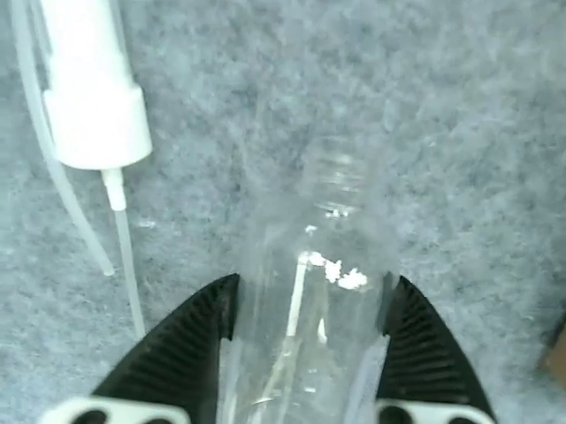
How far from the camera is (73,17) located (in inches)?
3.34

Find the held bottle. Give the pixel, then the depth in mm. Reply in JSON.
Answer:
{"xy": [340, 177], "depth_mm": 114}

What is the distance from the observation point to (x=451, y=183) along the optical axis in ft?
0.371

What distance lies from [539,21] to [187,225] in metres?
0.109

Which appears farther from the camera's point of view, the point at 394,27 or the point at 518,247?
the point at 518,247

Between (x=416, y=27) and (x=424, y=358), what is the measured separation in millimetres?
77

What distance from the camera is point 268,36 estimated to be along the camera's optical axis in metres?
0.098

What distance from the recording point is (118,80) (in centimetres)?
9.4

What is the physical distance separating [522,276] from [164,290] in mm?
119

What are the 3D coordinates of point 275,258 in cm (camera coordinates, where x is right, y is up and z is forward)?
(-0.5, -1.4, 12.2)

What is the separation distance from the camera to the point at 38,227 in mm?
133

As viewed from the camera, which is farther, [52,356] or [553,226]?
[52,356]

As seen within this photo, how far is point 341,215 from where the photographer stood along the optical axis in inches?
4.49

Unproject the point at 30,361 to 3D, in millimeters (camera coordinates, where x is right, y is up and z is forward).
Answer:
(-110, -62, 166)

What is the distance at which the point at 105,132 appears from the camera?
95 mm

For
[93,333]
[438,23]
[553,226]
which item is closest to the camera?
[438,23]

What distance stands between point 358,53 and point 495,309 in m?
0.095

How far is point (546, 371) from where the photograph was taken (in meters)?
0.146
